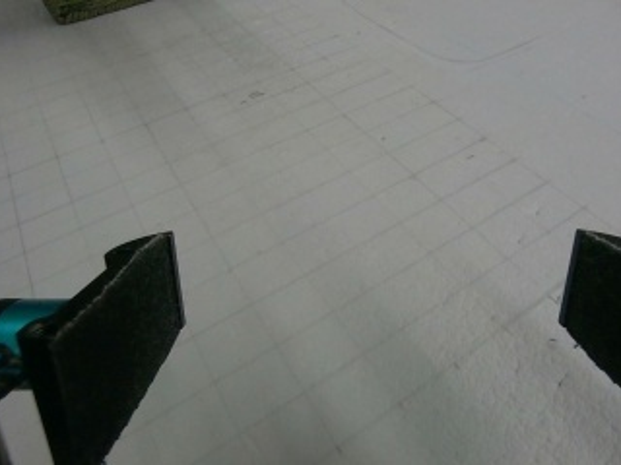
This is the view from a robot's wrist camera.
From the camera's viewpoint, the closer of the surface at (x=49, y=378) and the surface at (x=398, y=268) is the surface at (x=49, y=378).
The z-distance from the camera to the surface at (x=484, y=173) is 19.6 centimetres.
The camera sees the surface at (x=22, y=427) at a depth of 13.7 centimetres.
The distance from the camera to the surface at (x=422, y=97) is 23.8 centimetres.
The camera sees the surface at (x=270, y=154) at a depth of 21.5 centimetres.
